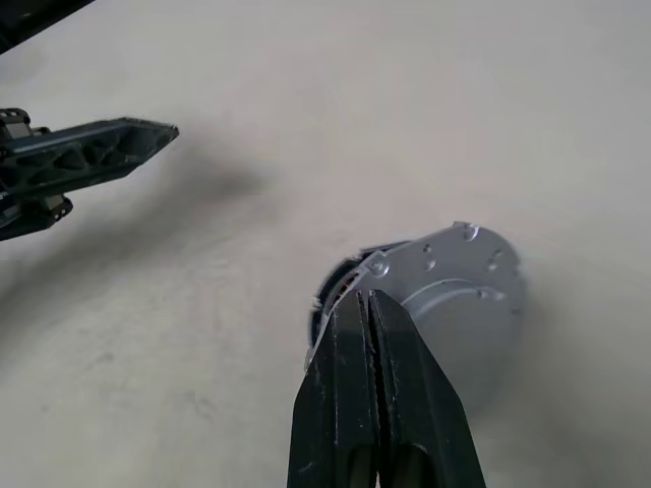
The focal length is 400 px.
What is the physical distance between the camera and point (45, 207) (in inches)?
8.56

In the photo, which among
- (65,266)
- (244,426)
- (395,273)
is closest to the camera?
(395,273)

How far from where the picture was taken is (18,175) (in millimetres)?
191

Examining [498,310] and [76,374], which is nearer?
[498,310]

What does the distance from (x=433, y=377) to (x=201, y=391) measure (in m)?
0.158

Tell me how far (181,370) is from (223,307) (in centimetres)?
3.8

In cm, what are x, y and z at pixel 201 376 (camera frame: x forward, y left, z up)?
(20.1, 5.9, -6.6)

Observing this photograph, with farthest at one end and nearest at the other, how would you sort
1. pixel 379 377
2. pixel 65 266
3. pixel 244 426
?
1. pixel 65 266
2. pixel 244 426
3. pixel 379 377

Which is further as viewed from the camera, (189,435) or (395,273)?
(189,435)

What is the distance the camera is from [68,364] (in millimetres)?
223

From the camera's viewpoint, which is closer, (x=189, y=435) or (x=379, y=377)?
(x=379, y=377)

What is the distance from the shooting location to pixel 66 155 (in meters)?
0.199

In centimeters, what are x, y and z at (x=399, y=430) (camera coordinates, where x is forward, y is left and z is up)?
(6.0, -1.2, -2.8)

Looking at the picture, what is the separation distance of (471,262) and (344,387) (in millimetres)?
61

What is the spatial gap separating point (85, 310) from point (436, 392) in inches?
9.35

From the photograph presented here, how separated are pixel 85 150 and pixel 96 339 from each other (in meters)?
0.105

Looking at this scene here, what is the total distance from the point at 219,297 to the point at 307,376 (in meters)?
0.164

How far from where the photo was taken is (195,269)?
0.240m

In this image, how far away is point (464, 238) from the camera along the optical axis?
0.354 feet

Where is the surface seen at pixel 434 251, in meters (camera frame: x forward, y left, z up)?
(0.106, -0.030, -0.002)

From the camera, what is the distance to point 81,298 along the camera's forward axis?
0.809ft

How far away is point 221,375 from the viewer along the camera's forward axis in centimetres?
19.9

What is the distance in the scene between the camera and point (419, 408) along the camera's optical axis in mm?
62
